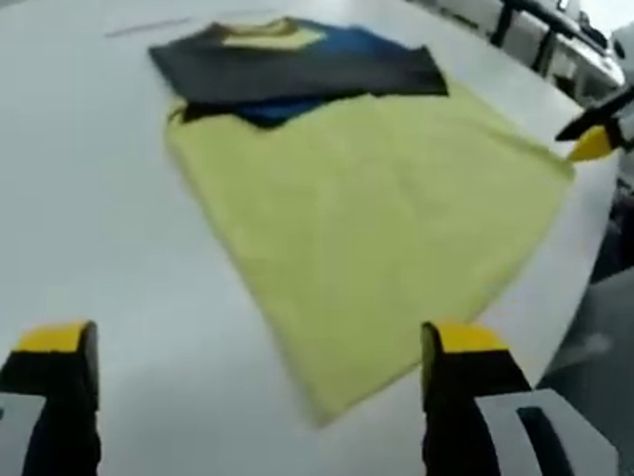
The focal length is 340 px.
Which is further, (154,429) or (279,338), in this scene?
(279,338)

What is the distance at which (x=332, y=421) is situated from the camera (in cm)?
13.9

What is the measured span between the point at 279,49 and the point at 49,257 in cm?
32.3

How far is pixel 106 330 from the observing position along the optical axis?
138 mm

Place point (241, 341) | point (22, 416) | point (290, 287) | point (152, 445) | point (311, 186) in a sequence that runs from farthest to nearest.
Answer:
point (311, 186) > point (290, 287) > point (241, 341) > point (152, 445) > point (22, 416)

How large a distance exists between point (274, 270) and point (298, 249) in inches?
0.77

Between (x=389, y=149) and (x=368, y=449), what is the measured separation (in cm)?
21.5

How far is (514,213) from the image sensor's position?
248 millimetres

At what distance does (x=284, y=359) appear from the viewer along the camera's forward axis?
0.500 ft

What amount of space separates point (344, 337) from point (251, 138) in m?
0.158

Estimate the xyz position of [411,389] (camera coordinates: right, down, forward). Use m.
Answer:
(0.050, 0.077, 0.154)

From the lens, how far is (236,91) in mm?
269

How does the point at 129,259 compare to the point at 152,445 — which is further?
the point at 129,259

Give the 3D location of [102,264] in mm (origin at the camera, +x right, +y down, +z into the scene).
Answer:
(-116, 18, 158)

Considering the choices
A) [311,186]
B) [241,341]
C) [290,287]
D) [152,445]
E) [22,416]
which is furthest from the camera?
[311,186]

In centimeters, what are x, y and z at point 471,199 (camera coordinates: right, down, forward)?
(12.4, -2.6, 24.7)

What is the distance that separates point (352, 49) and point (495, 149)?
0.704ft

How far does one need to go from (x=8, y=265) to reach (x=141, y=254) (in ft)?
0.294

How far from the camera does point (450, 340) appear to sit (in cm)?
9.3

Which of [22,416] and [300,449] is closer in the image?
[22,416]

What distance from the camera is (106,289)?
15.1 centimetres

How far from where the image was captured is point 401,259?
0.200 metres

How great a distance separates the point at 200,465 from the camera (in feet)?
0.375
